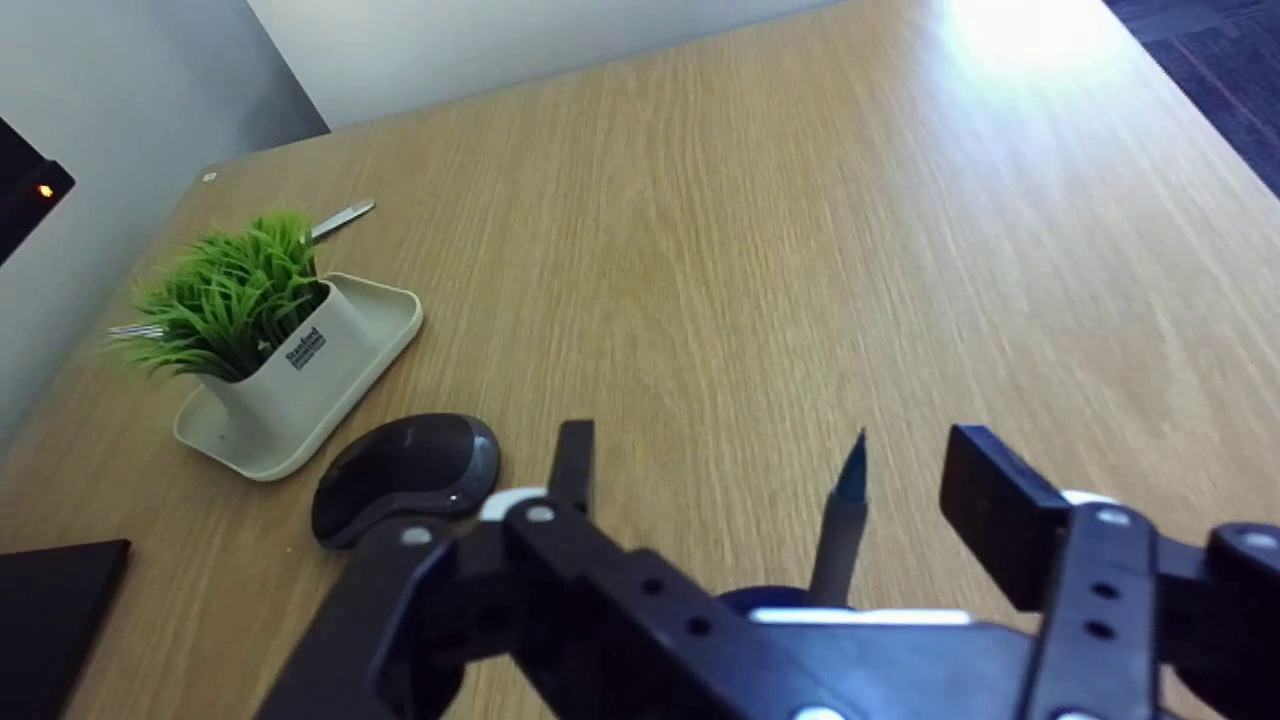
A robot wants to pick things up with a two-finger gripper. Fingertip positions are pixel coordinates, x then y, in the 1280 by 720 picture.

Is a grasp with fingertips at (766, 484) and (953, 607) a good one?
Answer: Yes

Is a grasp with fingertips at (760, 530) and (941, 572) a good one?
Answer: Yes

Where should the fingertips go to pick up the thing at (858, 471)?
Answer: [[803, 506], [912, 563]]

